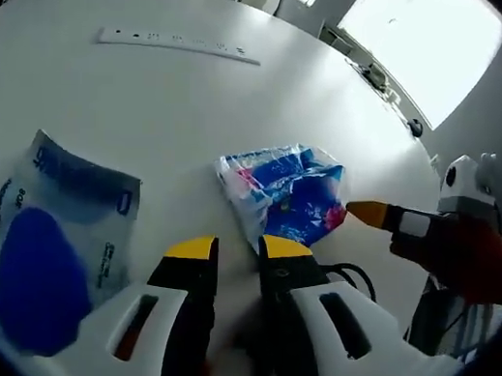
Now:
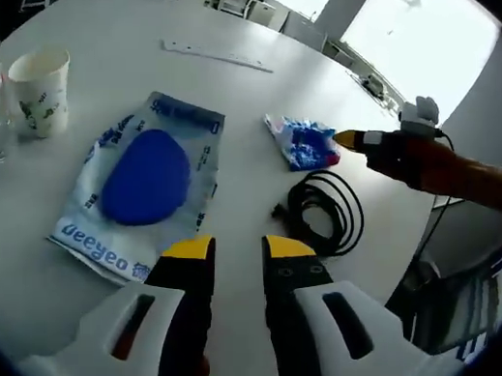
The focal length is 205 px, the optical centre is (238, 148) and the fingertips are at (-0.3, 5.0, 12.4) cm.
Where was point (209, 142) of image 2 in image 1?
[113, 234]
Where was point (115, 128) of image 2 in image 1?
out of view
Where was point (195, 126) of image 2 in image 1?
[94, 199]
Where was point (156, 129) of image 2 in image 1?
[34, 206]
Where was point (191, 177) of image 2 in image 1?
[90, 298]
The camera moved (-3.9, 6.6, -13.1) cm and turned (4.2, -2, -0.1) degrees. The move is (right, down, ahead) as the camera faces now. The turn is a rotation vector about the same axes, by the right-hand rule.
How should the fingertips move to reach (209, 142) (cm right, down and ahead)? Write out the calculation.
Match in image 1: (113, 234)
Lens distortion: too large to triangulate
Depth ≈ 23.1 cm
Right of the camera = (x - centre x) * depth / focal length = (209 - 238) * 23.1 / 205 = -3.3 cm
Down from the camera = (y - centre y) * depth / focal length = (142 - 148) * 23.1 / 205 = -0.7 cm
From the fingertips = (right, down, depth) - fingertips = (-3.3, -0.7, 23.1) - (-0.3, 5.0, 12.4) = (-3.0, -5.7, 10.7) cm
Between the fingers? no
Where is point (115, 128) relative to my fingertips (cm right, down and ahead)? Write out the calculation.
Match in image 1: out of view, so can't triangulate
Depth ≈ 19.3 cm
Right of the camera ≈ -13.4 cm
Down from the camera ≈ -2.2 cm
From the fingertips = (right, down, depth) - fingertips = (-13.4, -2.2, 19.3) - (-0.3, 5.0, 12.4) = (-13.1, -7.2, 6.9) cm
Between the fingers? no
